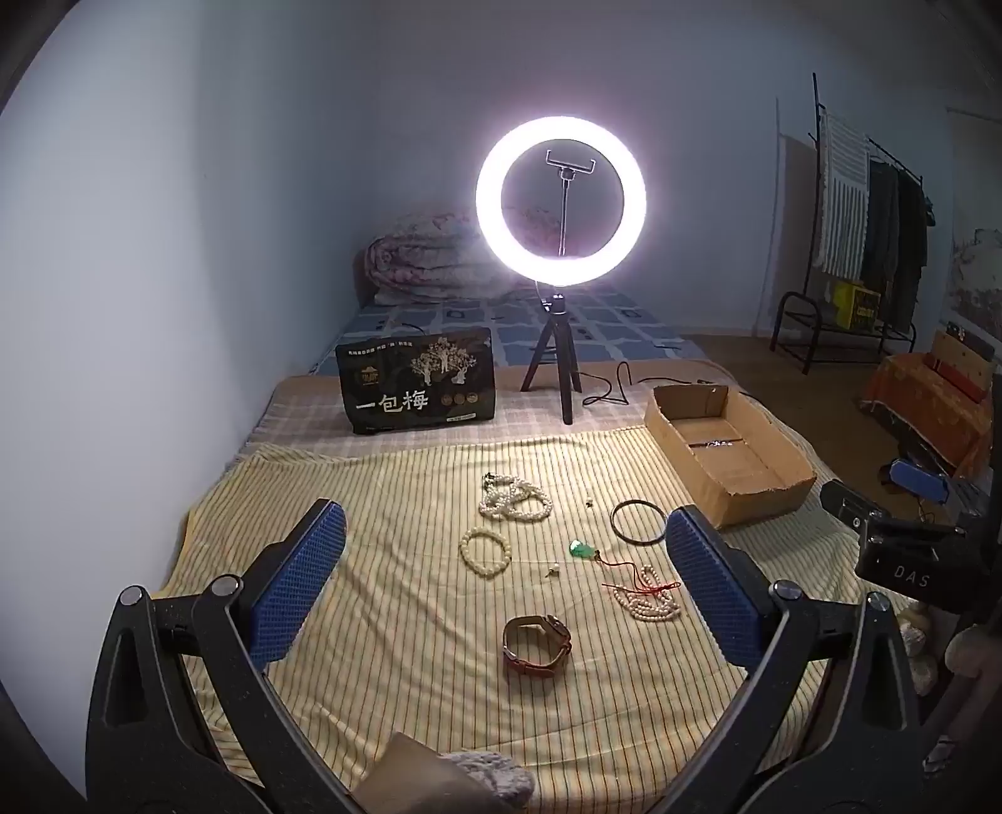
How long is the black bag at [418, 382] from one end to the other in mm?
237 mm
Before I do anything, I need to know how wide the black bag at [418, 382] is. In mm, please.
146 mm
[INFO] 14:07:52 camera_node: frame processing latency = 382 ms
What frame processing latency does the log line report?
The log line reports a frame processing latency of 382 ms.
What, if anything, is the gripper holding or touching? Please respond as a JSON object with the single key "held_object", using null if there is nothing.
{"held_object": null}
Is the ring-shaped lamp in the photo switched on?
Yes, the ring-shaped lamp is switched on.
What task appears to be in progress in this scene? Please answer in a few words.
Apparently picking up or sorting jewellery.
